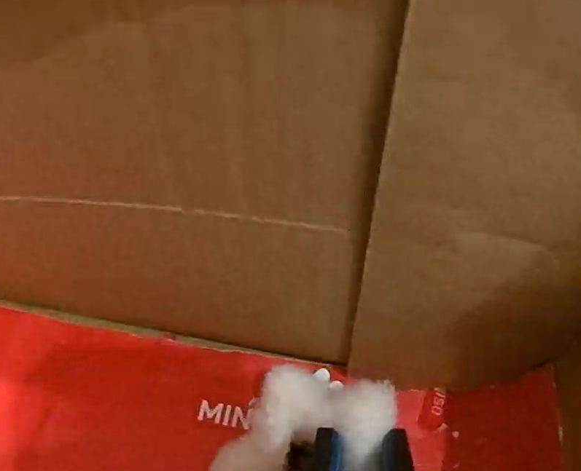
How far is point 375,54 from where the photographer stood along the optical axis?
70 millimetres

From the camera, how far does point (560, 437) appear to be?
103mm

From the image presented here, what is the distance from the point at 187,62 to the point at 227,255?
54mm

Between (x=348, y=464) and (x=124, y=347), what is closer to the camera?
(x=348, y=464)

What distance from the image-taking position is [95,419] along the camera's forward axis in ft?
0.458

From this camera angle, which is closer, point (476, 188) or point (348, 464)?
point (476, 188)

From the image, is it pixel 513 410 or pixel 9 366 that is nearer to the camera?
pixel 513 410

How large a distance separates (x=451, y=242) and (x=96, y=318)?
0.442 ft

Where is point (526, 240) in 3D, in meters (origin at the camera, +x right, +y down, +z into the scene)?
(0.051, -0.001, 0.089)

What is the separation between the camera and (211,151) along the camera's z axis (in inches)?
3.66

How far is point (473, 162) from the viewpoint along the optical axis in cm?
7.9

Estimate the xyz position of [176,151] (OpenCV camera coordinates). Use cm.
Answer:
(-2.5, -1.9, 9.5)

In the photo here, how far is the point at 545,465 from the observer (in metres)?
0.103

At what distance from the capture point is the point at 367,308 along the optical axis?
119mm

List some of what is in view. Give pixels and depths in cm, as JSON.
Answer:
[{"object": "fluffy white bone-shaped plush", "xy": [314, 418], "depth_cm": 11.4}]

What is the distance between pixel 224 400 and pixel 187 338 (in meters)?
0.028

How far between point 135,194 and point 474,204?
0.258 feet

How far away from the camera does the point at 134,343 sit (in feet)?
0.521
